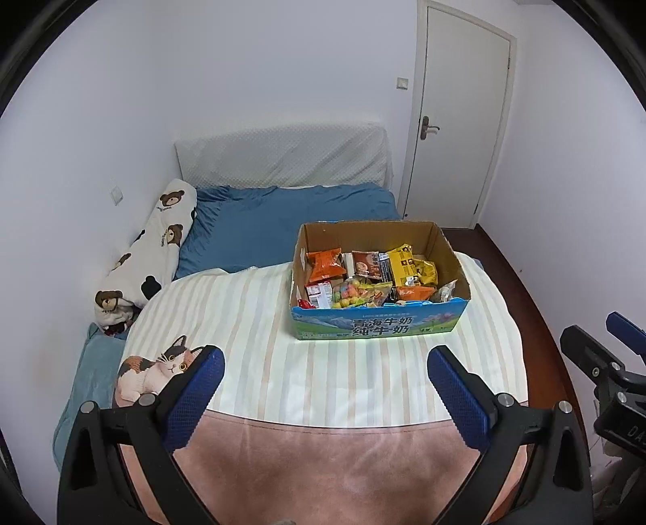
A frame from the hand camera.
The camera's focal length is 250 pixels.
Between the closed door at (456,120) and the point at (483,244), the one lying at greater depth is the point at (483,244).
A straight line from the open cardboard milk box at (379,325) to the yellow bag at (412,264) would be 19 cm long.
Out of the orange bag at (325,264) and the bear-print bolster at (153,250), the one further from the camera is the bear-print bolster.
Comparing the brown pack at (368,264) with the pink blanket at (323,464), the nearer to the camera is the pink blanket.
